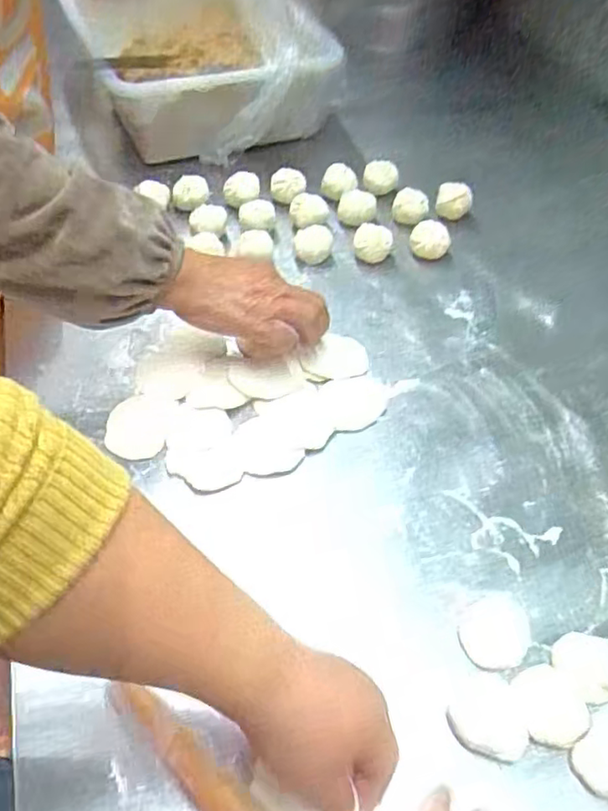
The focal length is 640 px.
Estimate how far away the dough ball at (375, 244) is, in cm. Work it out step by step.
Edge pixels: (372, 223), (372, 265)
Real span ≈ 4.4 cm
Span in the image = 265 - 223 = 42 px
Depth = focal length · real span / span in the image = 640 · 4.4 / 42 = 67.0 cm
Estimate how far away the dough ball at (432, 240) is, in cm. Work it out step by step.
Edge pixels: (429, 219), (429, 261)
Real span ≈ 4.5 cm
Span in the image = 261 - 219 = 42 px
Depth = focal length · real span / span in the image = 640 · 4.5 / 42 = 68.6 cm
